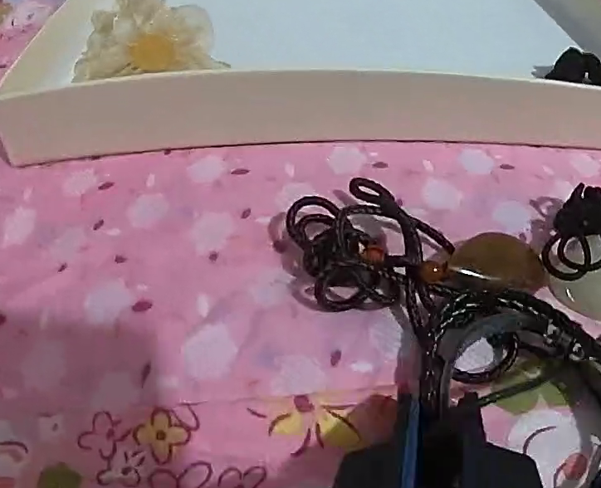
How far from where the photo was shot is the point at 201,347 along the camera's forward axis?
0.138 metres

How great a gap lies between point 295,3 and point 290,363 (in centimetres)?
24.7

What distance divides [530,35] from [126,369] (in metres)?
0.301

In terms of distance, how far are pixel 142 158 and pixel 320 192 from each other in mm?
74

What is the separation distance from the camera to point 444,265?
14.1 cm

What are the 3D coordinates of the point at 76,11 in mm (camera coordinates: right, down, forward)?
(-134, -130, 250)

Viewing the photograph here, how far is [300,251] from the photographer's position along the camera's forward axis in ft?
0.530

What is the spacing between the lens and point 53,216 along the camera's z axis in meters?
0.175

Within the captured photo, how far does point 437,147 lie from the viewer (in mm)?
200

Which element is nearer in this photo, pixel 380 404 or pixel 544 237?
pixel 380 404

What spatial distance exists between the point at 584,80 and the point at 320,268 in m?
0.204

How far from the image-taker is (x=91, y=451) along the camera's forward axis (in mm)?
117

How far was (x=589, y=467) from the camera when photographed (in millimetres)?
107

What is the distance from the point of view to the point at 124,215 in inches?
6.86

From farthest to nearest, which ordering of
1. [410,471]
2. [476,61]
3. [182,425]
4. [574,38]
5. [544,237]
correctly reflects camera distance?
[574,38], [476,61], [544,237], [182,425], [410,471]

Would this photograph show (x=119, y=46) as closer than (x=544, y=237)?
No

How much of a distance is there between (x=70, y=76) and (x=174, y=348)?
0.181m

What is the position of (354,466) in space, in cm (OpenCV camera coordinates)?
(0.9, 4.3, 9.2)

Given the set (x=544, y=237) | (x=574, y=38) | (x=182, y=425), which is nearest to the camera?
(x=182, y=425)

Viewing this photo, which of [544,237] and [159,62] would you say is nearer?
[544,237]

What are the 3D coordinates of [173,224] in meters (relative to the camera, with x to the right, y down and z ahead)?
(-0.043, -0.007, 0.171)

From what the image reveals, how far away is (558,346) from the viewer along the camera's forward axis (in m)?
0.126

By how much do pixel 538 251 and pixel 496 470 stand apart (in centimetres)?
10.0
